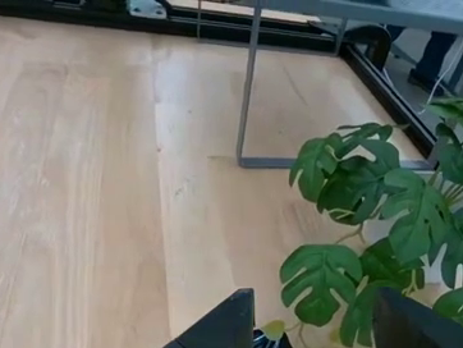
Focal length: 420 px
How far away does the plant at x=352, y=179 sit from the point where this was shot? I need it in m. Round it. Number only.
0.28
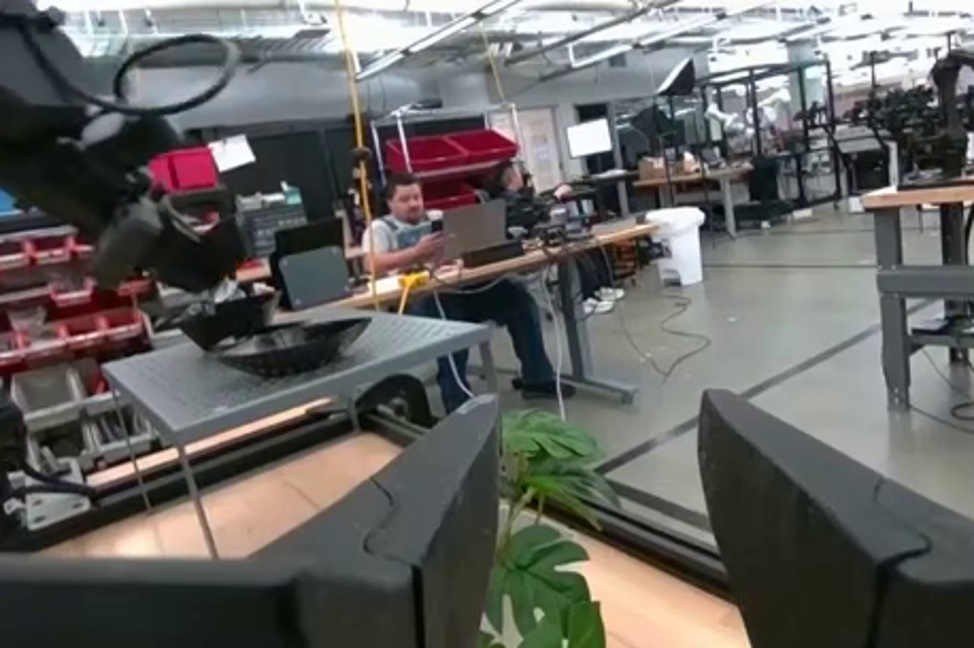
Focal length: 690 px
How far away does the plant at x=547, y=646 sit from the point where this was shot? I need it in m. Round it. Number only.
0.29
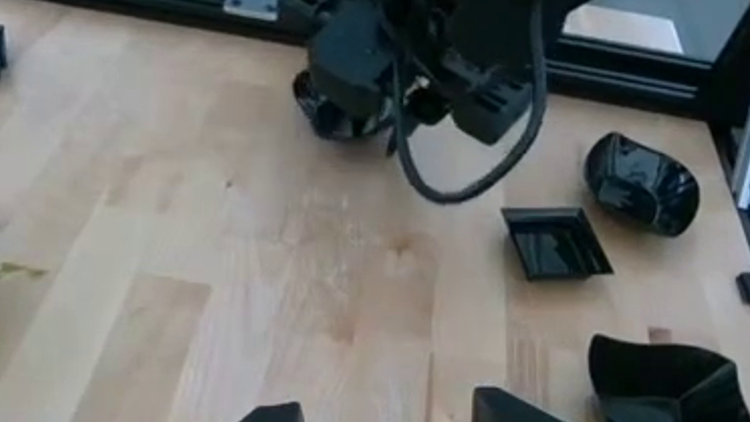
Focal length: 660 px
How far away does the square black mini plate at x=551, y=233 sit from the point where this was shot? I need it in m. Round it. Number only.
0.45
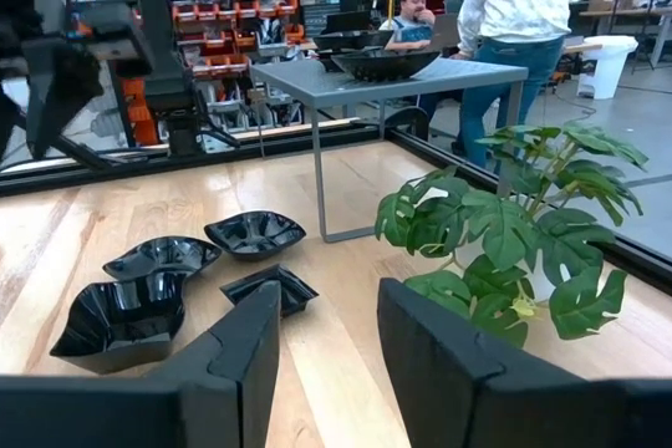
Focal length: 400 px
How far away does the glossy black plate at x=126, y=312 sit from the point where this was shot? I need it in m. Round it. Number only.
0.33
